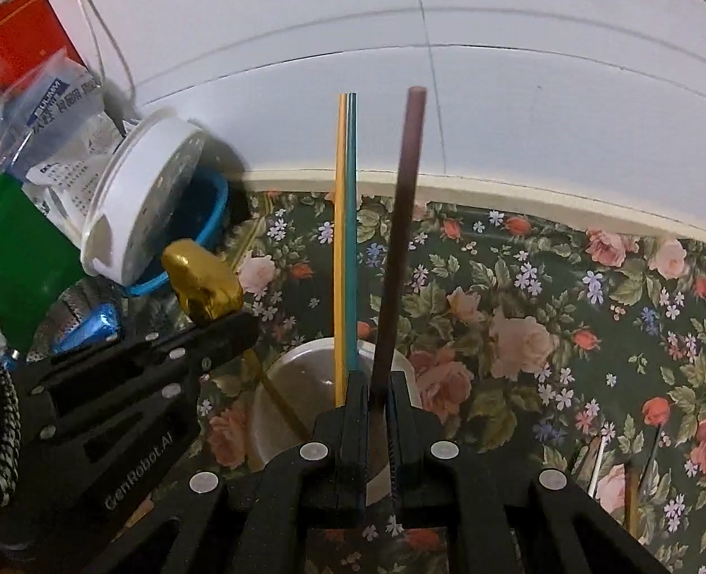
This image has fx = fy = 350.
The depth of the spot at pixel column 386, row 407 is 104 mm.
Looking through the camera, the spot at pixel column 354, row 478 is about 70 mm away.
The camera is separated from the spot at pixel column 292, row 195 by 379 mm.
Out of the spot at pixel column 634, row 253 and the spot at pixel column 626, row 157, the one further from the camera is the spot at pixel column 634, row 253.
